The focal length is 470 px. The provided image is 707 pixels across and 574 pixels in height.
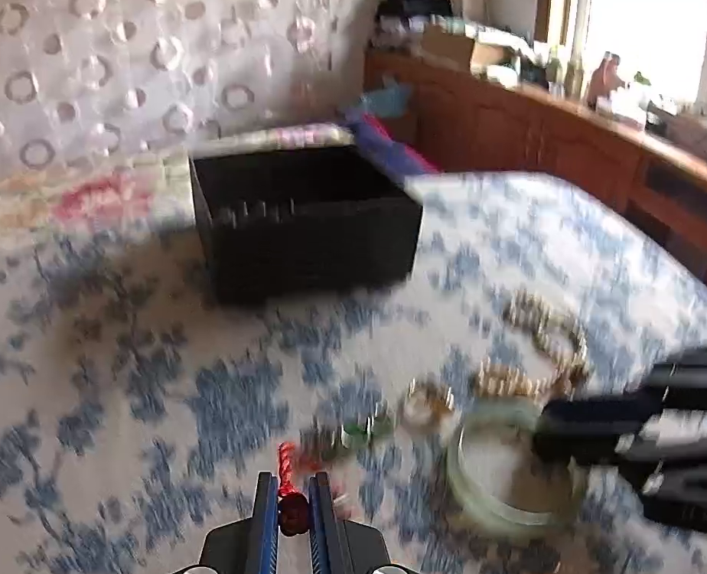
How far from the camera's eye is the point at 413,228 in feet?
0.961

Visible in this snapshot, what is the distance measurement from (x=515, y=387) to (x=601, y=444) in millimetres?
66

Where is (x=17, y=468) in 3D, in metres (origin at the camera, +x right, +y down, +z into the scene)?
(-0.156, 0.079, 0.166)

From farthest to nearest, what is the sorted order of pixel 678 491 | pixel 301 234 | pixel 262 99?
pixel 262 99 > pixel 301 234 > pixel 678 491

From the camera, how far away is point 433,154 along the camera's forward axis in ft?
6.559

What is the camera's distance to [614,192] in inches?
50.33

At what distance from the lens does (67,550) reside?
139mm

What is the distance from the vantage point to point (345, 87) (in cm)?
224.9

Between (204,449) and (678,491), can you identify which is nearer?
(678,491)

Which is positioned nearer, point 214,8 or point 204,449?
point 204,449

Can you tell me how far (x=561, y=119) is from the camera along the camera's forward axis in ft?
4.549

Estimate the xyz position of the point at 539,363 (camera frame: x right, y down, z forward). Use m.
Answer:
(0.111, 0.041, 0.260)

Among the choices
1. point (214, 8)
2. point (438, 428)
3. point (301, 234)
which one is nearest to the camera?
point (438, 428)

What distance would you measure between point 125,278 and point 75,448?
0.143 m

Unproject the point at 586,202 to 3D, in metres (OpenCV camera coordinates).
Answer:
(0.270, -0.107, 0.496)

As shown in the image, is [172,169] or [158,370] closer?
[158,370]

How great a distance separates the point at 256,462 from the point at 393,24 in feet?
7.651

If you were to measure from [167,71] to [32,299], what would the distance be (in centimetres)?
192.8

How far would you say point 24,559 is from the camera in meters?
0.131

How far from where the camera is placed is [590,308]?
316 millimetres

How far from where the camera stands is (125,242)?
33.5 centimetres

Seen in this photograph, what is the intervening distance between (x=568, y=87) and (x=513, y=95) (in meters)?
0.306

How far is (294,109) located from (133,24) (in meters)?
0.873
